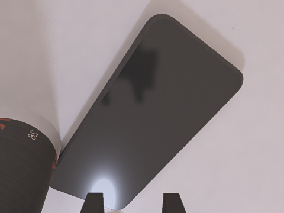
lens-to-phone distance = 14.5 cm
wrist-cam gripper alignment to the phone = 0.8 cm to the right and 2.1 cm up
